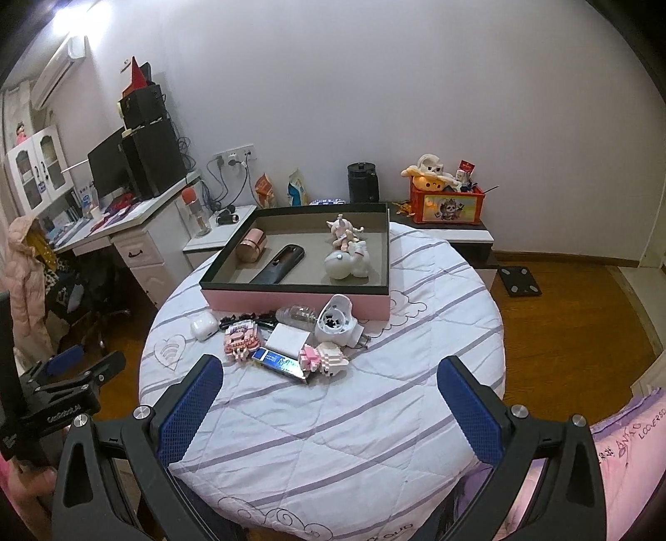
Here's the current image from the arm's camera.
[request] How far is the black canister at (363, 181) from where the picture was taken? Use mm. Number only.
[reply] 1073
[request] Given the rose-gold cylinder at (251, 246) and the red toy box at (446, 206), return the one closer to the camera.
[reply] rose-gold cylinder
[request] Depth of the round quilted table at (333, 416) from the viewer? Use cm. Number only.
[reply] 24.7
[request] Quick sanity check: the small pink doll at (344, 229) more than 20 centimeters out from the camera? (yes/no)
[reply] yes
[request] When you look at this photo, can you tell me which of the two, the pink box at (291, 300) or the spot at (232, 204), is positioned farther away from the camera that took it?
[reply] spot at (232, 204)
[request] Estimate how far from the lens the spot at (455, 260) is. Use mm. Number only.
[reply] 400
